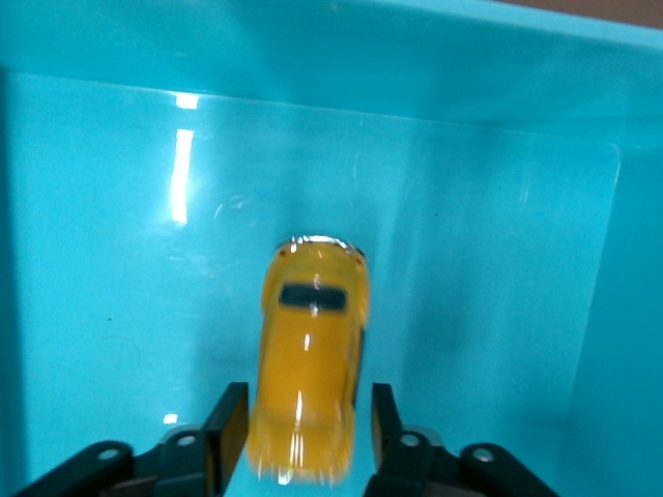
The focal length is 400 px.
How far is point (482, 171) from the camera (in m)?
0.195
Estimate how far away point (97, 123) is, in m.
0.168
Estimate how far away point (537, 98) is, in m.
0.142
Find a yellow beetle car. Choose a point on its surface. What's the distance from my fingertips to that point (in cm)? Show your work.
Where the fingertips would meet: pixel (309, 404), depth ≈ 16.4 cm
Yellow beetle car: pixel (316, 290), depth ≈ 15.2 cm
Forward = object depth - fingertip depth = 15.2 - 16.4 = -1.2 cm
Right of the fingertips ≈ 0.3 cm
Down from the fingertips ≈ -4.8 cm
Total distance = sqrt(forward^2 + right^2 + down^2) = sqrt((-1.2)^2 + 0.3^2 + (-4.8)^2) = 5.0 cm
